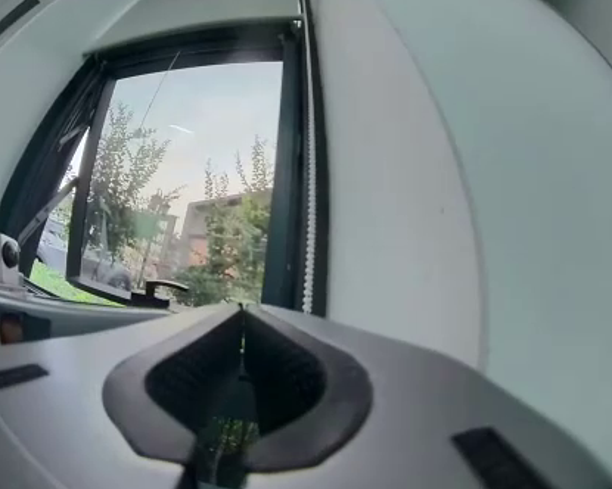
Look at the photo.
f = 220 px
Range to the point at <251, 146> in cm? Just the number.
52.7
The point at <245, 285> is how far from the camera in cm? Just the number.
52.9
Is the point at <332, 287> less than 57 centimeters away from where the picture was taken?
Yes.
